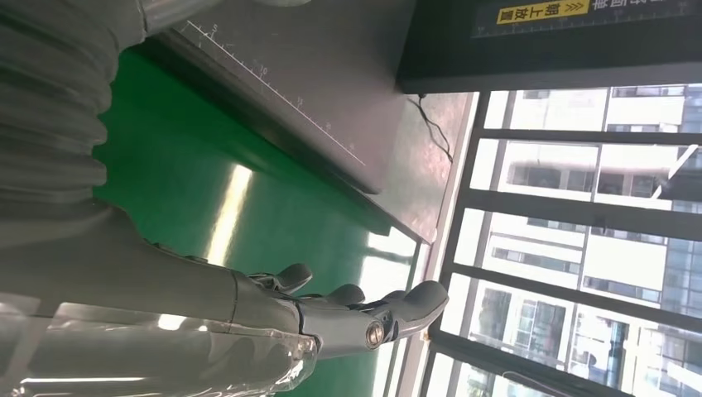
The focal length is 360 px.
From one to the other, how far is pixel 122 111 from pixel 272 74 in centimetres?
11.5

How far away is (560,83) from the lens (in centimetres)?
38.3

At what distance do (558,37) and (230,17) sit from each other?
331 millimetres

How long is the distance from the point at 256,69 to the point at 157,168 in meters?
0.114

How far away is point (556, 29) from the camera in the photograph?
375 millimetres

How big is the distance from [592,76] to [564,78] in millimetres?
25

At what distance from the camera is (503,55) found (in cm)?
40.1

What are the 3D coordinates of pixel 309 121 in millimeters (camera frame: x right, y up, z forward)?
(-38, 77, 338)

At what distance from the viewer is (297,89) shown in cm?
31.8

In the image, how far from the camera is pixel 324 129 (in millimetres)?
356

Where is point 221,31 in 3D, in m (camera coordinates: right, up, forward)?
(-0.090, 0.121, 0.249)

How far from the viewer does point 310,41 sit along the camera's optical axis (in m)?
0.324

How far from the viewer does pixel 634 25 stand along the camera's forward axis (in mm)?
338

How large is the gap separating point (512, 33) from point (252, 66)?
0.987 feet

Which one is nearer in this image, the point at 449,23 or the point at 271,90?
the point at 271,90

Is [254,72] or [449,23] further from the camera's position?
[449,23]

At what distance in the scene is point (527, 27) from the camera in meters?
0.392

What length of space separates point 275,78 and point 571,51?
0.304 meters

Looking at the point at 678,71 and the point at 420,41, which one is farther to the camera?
the point at 420,41

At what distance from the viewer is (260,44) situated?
10.96 inches

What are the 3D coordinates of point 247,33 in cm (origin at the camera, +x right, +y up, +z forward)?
(-7.7, 12.8, 26.7)
